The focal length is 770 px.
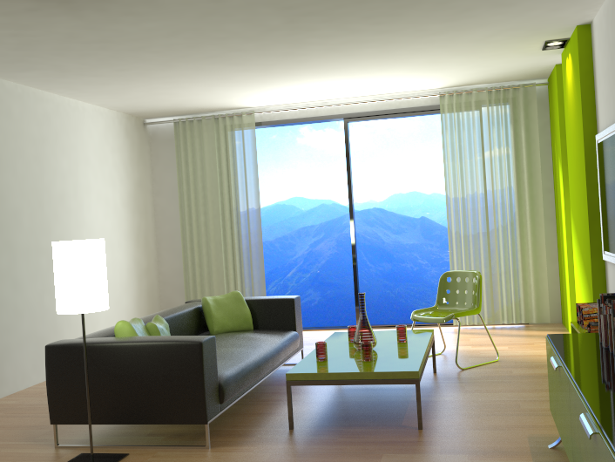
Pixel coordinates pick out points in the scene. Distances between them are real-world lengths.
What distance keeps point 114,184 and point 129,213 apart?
0.45 m

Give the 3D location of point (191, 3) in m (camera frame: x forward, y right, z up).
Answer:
(4.68, -0.71, 1.38)

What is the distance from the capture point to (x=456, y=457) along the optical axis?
4013 mm

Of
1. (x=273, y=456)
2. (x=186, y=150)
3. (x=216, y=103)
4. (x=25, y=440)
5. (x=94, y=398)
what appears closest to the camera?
(x=273, y=456)

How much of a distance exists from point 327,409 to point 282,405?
1.17 ft

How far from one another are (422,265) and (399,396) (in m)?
9.59

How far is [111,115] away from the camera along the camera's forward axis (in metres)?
8.44

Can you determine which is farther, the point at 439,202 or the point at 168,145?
the point at 439,202

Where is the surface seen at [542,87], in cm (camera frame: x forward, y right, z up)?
(842, 254, 155)

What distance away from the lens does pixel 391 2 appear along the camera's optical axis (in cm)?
497

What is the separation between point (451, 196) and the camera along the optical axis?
8518 mm

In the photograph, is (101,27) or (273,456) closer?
(273,456)

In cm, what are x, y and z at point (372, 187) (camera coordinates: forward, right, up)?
(1503, 126, 84)

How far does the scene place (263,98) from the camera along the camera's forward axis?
840 cm

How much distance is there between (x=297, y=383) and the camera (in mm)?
4717

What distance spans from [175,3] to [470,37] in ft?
8.33

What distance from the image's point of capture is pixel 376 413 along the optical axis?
16.4ft

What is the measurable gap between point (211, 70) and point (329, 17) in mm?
1756

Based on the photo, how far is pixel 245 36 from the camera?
18.3 feet

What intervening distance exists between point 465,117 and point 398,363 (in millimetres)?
4312

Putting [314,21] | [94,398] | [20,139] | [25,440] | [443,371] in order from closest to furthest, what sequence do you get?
[94,398] → [25,440] → [314,21] → [443,371] → [20,139]

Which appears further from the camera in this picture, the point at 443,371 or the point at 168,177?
the point at 168,177

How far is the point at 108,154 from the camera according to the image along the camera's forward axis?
27.3 feet
